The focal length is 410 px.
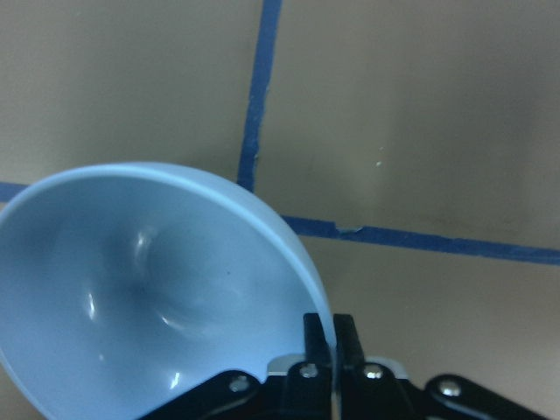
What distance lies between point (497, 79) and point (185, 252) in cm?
20.2

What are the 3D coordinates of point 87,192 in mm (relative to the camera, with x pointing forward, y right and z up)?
(167, -80, 8)

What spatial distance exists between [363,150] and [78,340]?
0.570ft

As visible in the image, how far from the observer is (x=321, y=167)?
0.756 ft

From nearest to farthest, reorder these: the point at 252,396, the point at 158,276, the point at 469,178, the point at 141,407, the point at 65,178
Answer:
the point at 252,396 → the point at 65,178 → the point at 141,407 → the point at 158,276 → the point at 469,178

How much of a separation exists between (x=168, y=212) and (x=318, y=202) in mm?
85

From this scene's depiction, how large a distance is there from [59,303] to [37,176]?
0.07 meters

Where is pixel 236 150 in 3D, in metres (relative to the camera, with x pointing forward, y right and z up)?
(0.223, -0.025, 0.034)

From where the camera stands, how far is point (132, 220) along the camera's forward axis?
0.19 metres

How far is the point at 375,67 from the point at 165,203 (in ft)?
0.45

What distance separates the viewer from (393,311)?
0.25 metres

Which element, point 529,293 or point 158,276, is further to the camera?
point 529,293

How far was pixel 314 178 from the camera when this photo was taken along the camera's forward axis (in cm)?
23.1

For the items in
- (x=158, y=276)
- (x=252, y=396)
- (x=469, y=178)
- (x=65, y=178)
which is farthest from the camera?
(x=469, y=178)

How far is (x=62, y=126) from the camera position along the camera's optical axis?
8.34 inches

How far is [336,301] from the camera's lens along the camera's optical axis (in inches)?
9.54

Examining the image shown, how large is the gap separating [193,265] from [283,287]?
0.05 meters

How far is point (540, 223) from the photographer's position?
25.2cm

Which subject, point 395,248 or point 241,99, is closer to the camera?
point 241,99

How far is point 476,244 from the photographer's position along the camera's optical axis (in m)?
0.25

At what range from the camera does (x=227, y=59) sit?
0.713 feet

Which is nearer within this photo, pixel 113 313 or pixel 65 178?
pixel 65 178

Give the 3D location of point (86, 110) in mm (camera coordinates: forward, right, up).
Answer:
(212, -103, 53)
